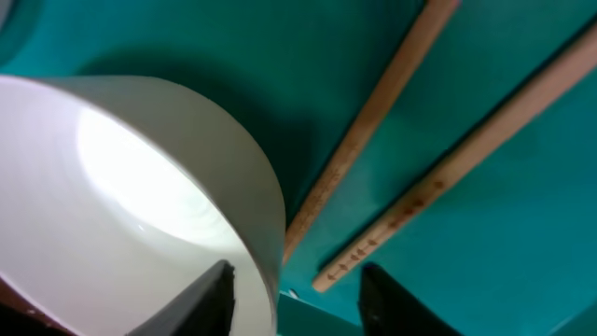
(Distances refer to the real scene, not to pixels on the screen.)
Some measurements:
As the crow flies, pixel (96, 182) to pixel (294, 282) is 10 cm.
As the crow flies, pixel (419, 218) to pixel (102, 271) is 14 cm.
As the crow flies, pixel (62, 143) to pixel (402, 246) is 14 cm.
